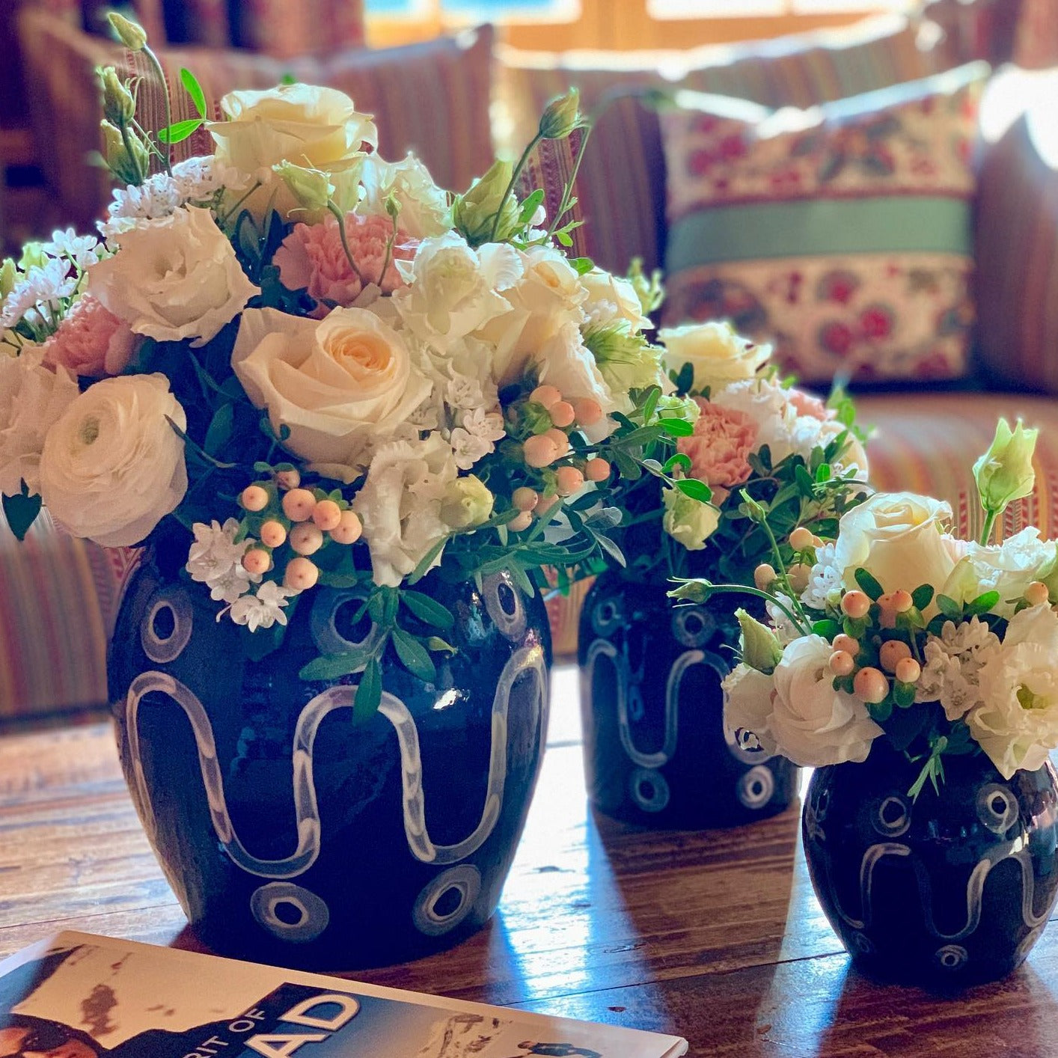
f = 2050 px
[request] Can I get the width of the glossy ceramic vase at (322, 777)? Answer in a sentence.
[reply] The estimated width of the glossy ceramic vase at (322, 777) is 0.8 ft.
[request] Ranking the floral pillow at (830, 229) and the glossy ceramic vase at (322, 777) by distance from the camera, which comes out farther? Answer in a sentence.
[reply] Looking at the floral pillow at (830, 229) and the glossy ceramic vase at (322, 777), the one further back is the floral pillow.
